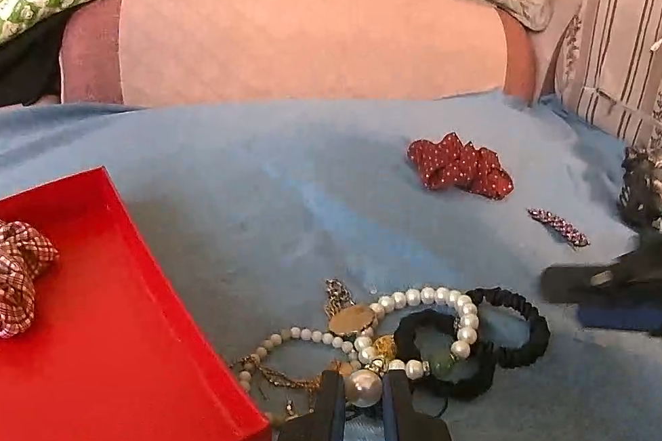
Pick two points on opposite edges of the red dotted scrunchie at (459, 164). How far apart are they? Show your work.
Real size ≈ 9.5 cm
Edges: (407, 156), (506, 171)
Apparent size = √((506 - 407)² + (171 - 156)²) = 100 px
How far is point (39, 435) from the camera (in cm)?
13.5
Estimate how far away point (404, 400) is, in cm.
10.3
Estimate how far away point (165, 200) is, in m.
0.294
